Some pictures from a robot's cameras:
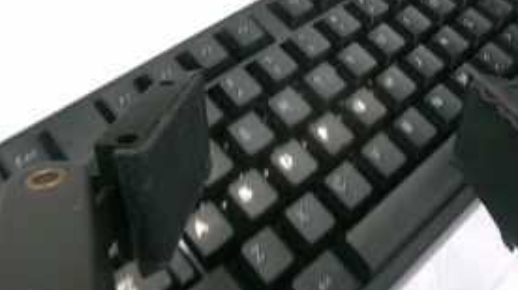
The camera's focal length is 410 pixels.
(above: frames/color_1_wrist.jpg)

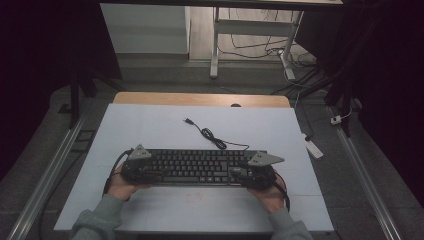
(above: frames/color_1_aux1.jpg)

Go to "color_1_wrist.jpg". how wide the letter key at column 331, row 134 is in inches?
0.5 inches
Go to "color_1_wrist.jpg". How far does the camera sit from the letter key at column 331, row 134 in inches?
6.1 inches
